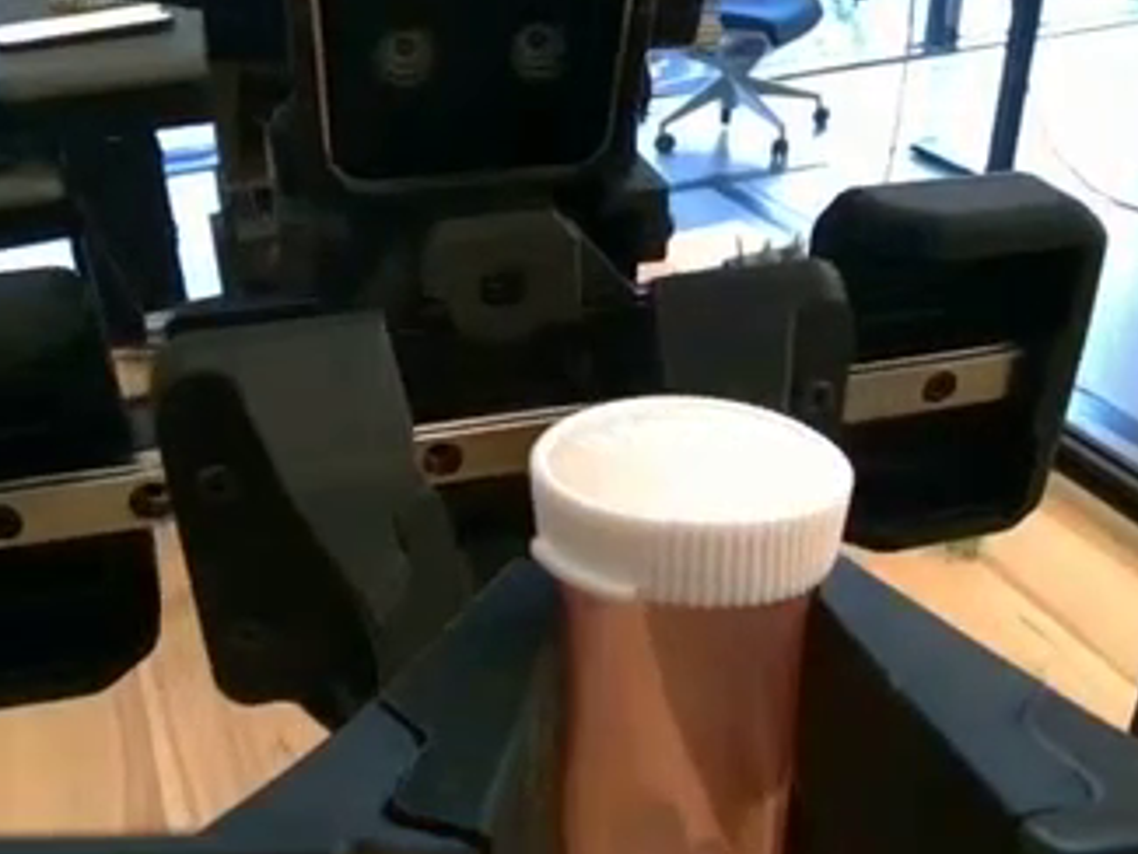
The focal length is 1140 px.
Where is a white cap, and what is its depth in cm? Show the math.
Pixel: (688, 488)
Edge pixels: (533, 500), (845, 500)
Span in pixels = 845 − 533 = 312 px
Physical span ≈ 2.6 cm
Depth = focal length × physical span ÷ span in pixels = 1140 × 2.6 ÷ 312 = 9.5 cm
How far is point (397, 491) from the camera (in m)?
0.143
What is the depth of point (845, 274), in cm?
19.0
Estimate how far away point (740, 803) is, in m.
0.095
